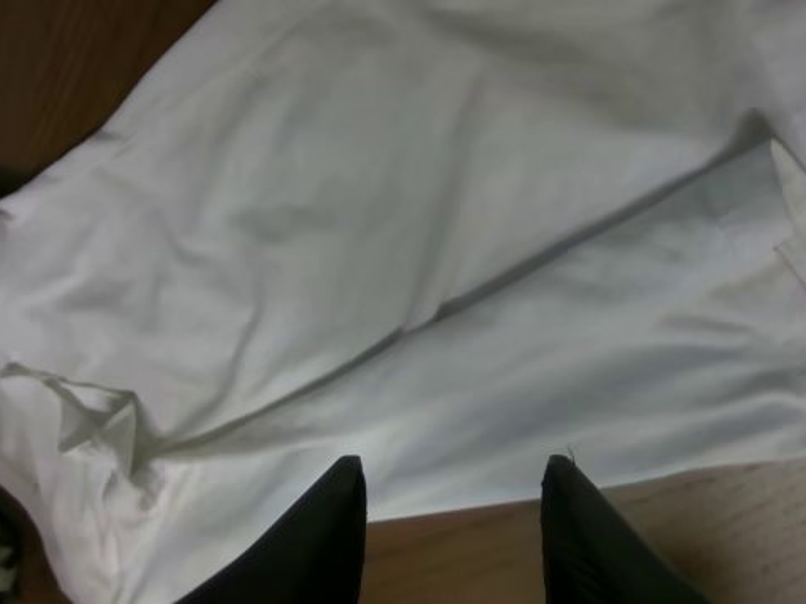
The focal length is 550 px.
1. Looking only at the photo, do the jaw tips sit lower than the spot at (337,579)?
no
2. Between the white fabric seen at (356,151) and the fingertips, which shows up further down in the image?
the fingertips
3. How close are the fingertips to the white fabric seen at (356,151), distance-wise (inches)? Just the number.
7
